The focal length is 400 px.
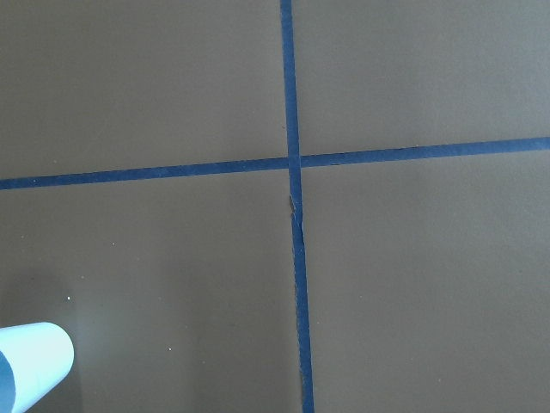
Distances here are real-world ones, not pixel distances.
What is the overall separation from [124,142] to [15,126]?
0.11 m

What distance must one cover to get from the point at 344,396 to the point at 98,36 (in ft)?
1.28

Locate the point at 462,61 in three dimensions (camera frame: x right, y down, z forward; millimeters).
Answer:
(157, -120, 333)

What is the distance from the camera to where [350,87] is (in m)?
0.34

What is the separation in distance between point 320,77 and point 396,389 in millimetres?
272

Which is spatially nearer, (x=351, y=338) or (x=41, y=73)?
(x=351, y=338)

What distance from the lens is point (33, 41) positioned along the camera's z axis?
37.9 cm

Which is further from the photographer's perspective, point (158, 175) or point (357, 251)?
point (158, 175)

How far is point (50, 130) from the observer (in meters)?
0.37

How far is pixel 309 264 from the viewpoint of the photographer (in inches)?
13.46

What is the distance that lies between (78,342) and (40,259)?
0.09 metres

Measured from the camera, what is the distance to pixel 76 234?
14.48 inches

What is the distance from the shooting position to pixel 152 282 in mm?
358

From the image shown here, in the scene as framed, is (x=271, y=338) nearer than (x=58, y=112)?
Yes

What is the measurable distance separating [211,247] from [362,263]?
0.13 meters

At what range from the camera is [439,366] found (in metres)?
0.33

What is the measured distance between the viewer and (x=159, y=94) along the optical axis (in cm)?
36.3

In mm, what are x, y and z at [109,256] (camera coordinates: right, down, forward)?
(-152, 47, 363)

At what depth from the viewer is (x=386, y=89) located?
1.113 feet

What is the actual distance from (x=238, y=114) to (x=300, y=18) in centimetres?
10.0

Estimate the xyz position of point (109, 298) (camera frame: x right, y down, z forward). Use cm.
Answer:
(-15.2, 8.5, 36.2)
